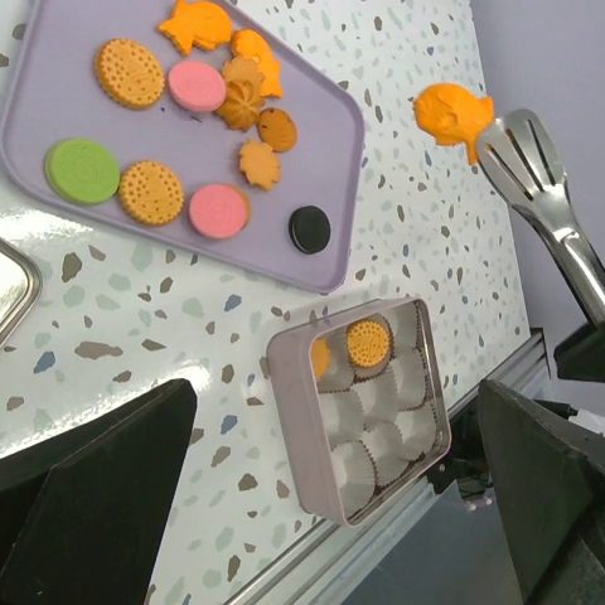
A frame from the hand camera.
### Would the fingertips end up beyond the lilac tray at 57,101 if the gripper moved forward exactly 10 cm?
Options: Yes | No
No

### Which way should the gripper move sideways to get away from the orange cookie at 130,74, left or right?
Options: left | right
right

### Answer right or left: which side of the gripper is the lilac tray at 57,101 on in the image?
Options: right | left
left

